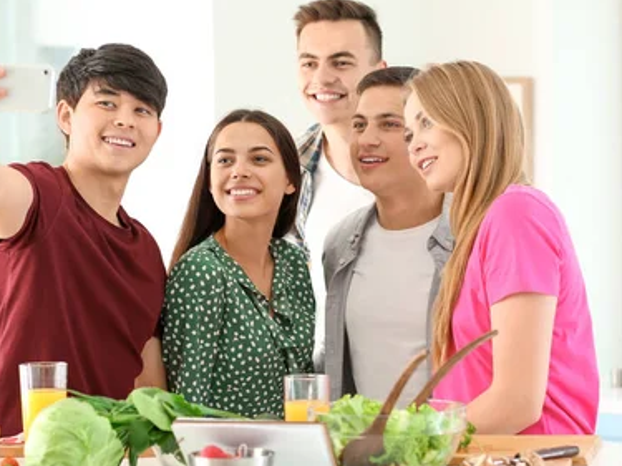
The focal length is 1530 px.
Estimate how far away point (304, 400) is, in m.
2.535
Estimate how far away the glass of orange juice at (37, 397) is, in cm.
251.2
